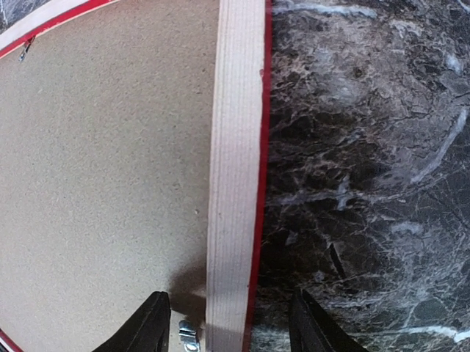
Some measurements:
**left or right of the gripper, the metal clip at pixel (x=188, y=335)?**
left

